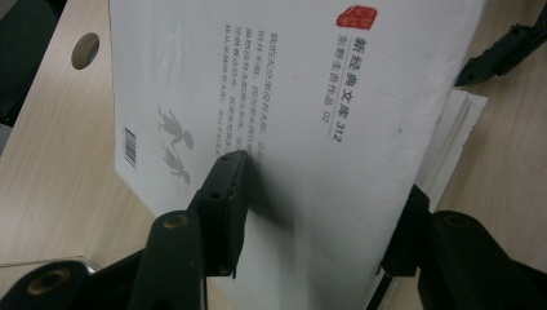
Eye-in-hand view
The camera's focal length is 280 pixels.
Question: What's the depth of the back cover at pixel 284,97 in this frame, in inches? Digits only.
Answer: 3.5

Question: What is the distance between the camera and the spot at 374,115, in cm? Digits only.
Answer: 6.8

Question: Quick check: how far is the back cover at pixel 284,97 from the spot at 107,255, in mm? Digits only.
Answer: 256

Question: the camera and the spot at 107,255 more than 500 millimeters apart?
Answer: No

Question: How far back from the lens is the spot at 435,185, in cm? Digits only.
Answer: 16.9

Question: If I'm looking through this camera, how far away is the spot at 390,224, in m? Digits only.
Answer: 0.071

